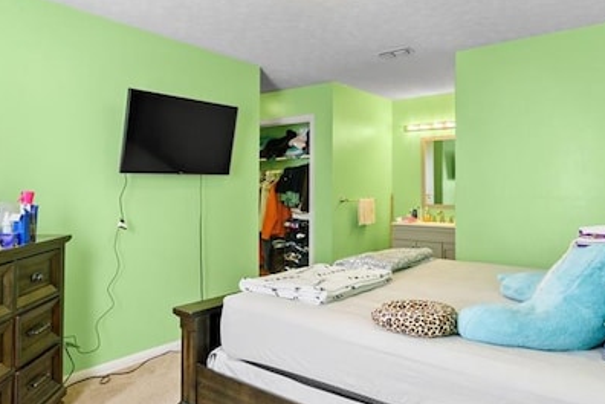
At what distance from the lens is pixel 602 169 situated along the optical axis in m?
3.06

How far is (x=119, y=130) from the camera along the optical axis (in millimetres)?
2925

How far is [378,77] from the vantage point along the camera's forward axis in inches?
169

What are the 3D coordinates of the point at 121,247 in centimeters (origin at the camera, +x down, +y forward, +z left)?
(31, 296, 126)

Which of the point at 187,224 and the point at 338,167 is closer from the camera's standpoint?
the point at 187,224

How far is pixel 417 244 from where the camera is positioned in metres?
4.64

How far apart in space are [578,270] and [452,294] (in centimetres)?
70

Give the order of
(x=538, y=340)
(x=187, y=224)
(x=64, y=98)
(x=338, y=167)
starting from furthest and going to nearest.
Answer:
(x=338, y=167) → (x=187, y=224) → (x=64, y=98) → (x=538, y=340)

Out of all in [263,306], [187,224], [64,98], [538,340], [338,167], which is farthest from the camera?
[338,167]

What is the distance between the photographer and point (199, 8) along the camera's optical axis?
2.64m

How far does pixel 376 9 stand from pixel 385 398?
7.27 ft

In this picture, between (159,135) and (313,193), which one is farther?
(313,193)

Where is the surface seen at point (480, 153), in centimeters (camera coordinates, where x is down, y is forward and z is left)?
(-39, 355, -142)

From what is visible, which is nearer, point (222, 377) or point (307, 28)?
point (222, 377)

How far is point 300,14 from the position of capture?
276cm

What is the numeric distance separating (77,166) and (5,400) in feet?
4.59

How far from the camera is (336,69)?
13.2 ft

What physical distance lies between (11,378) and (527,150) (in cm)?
351

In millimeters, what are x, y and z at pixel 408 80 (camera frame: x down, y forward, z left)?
(-1236, 4427, -1067)

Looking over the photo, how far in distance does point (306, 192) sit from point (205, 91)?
202cm

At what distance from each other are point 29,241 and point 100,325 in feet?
3.37

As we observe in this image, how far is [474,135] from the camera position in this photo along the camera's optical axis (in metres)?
3.57

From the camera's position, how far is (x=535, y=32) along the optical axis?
3.16 meters
